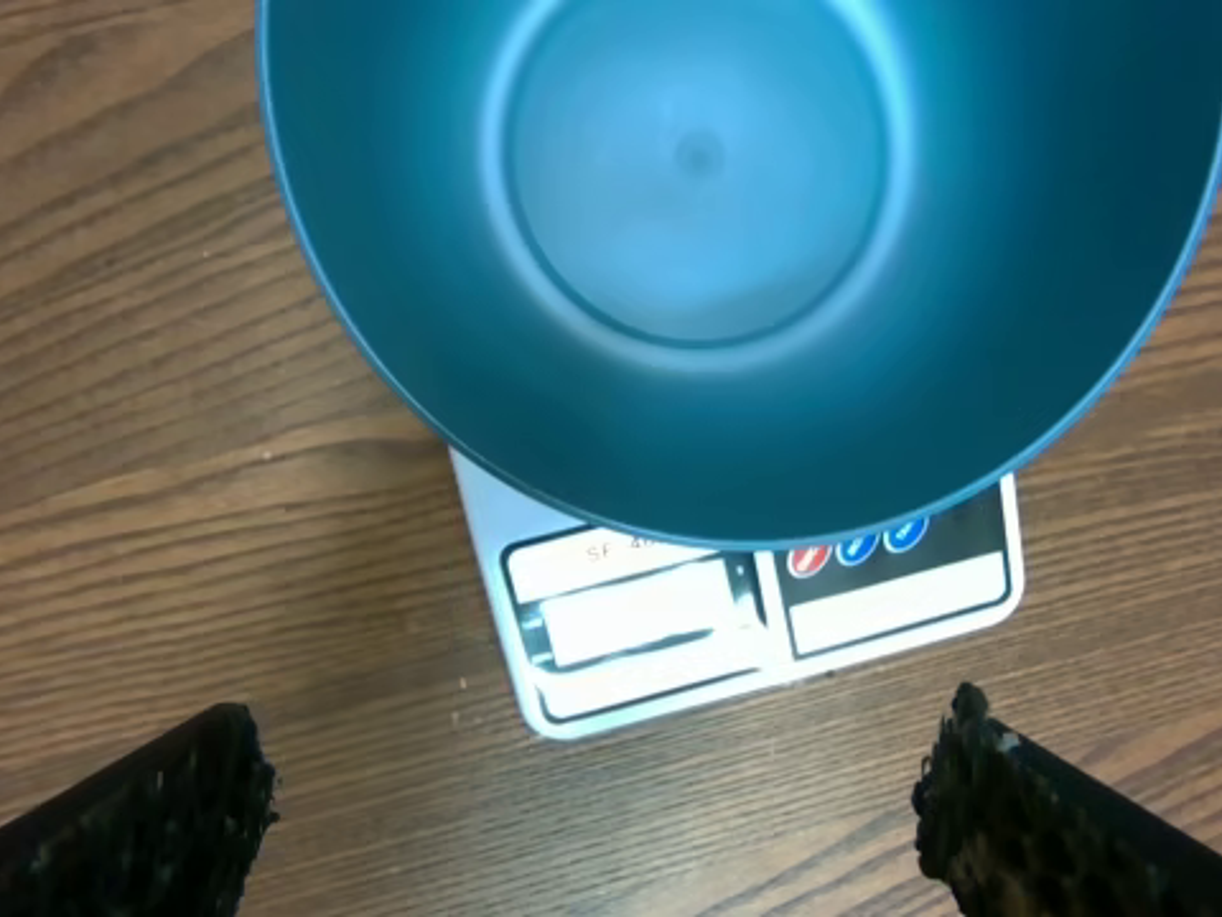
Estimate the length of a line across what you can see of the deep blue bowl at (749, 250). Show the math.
Physical size ≈ 15.0 cm
Edges: (316, 273), (1179, 273)
Apparent size = 1179 - 316 = 863 px
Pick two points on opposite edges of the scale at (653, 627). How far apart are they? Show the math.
Physical size ≈ 15.1 cm
Edges: (489, 595), (1003, 616)
Apparent size = √((1003 - 489)² + (616 - 595)²) = 514 px
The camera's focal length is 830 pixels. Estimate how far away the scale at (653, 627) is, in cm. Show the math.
Depth = focal length × physical size / apparent size = 830 × 15.1 / 514 = 24.4 cm
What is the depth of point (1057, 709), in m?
0.264
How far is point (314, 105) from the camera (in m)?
0.144
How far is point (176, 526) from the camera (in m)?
0.236
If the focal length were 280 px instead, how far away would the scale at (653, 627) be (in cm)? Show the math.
Depth = focal length × physical size / apparent size = 280 × 15.1 / 514 = 8.2 cm
